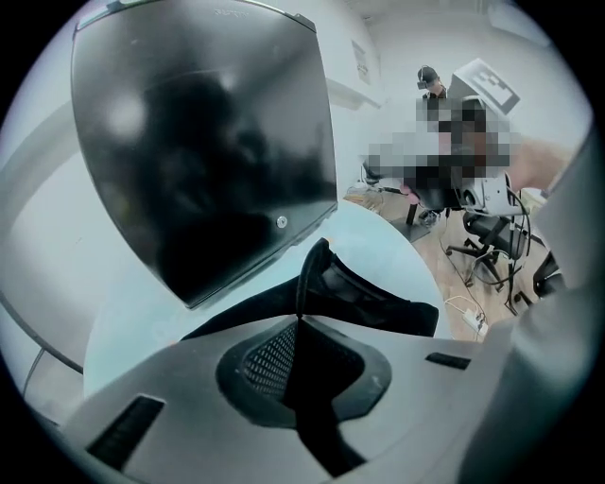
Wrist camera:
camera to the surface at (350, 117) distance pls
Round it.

~1.20 m.

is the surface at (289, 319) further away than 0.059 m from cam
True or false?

True.

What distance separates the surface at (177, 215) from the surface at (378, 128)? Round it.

~2.59 m.

